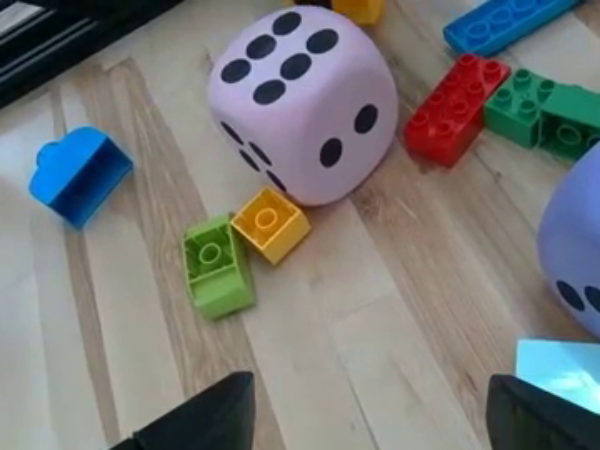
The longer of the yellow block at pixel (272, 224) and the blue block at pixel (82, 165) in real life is the blue block.
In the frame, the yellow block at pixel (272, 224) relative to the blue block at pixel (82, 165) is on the right.
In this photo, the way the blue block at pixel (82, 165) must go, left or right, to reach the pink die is right.
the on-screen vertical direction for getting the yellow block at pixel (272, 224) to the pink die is up
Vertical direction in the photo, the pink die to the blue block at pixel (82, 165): down.
